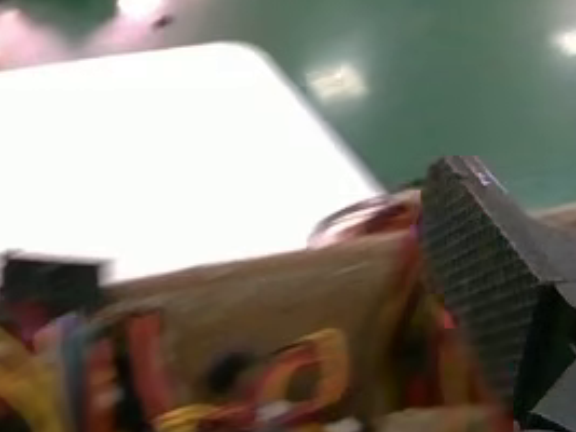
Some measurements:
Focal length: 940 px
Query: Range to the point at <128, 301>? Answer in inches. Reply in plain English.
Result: The range from the camera to the point at <128, 301> is 16.9in.
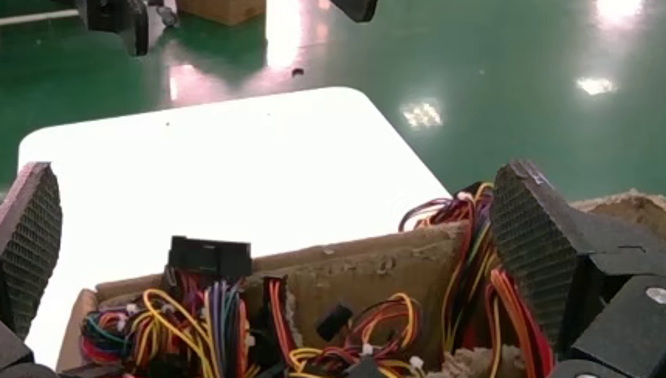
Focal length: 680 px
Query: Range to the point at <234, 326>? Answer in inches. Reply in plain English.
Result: The range from the camera to the point at <234, 326> is 14.7in.
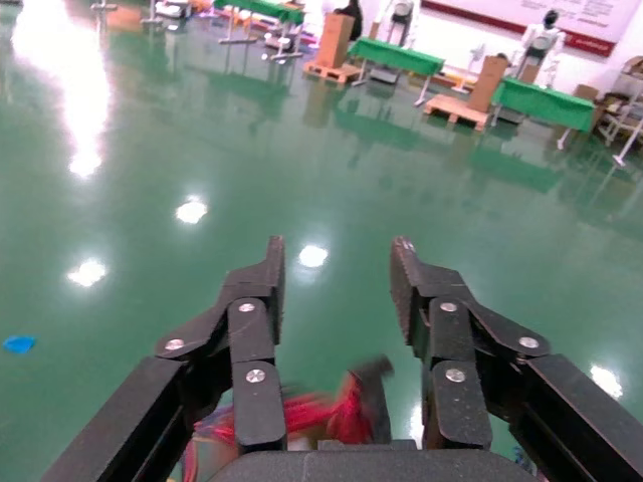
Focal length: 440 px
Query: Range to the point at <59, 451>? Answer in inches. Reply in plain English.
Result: The range from the camera to the point at <59, 451> is 46.1in.
